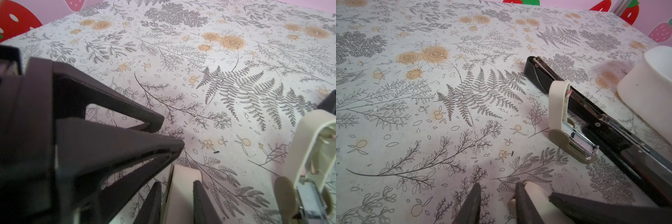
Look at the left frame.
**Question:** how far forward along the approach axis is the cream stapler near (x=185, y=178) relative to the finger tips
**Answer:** About 0.3 in

